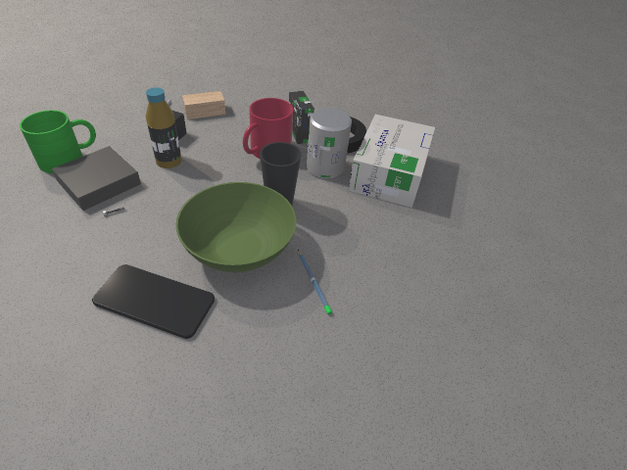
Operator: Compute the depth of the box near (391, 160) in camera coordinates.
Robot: About 755 millimeters.
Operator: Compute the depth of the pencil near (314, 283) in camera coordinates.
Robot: About 633 millimeters.
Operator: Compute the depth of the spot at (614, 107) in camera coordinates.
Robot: About 1090 millimeters.
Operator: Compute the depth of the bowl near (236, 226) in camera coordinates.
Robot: About 705 millimeters.
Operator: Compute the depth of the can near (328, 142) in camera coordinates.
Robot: About 758 millimeters.
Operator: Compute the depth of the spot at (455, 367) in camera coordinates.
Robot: About 565 millimeters.
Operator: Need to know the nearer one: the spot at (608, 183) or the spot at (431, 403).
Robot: Going with the spot at (431, 403).
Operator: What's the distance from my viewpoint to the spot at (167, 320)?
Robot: The spot at (167, 320) sits about 568 millimeters away.
